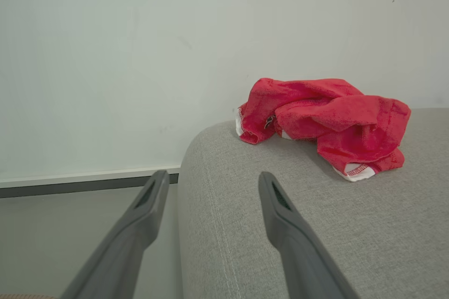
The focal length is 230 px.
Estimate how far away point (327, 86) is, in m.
0.257
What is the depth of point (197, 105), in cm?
64.0
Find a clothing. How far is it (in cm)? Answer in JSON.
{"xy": [318, 110], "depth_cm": 24.4}
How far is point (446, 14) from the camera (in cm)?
60.0
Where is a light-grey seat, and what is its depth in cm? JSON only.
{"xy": [414, 226], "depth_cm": 19.7}
